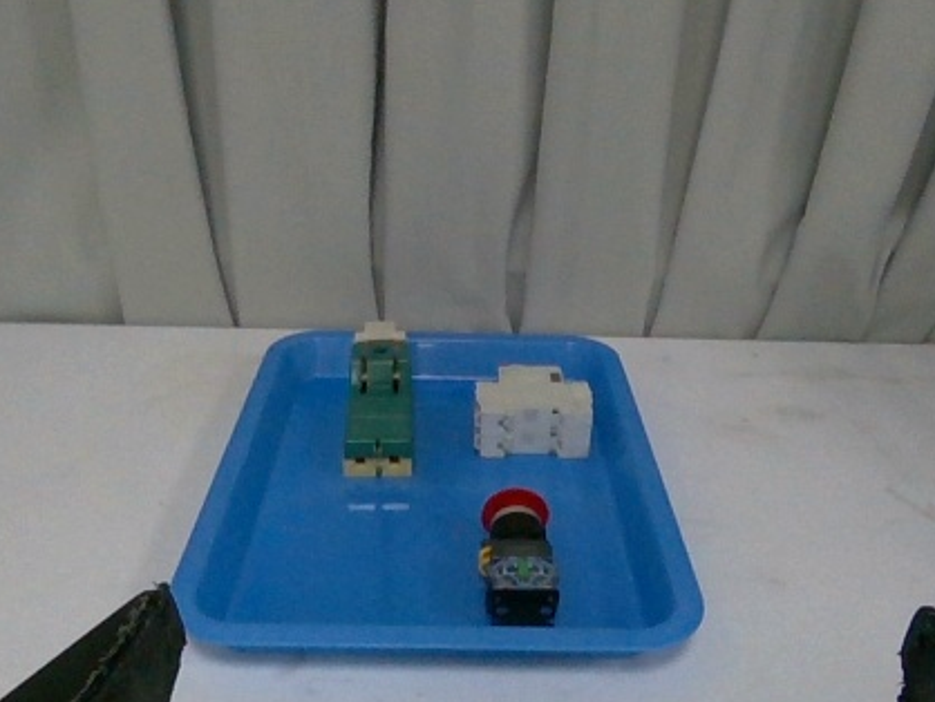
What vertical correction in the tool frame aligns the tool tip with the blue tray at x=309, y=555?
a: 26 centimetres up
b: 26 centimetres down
b
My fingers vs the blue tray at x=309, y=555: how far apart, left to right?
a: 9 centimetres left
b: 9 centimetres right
a
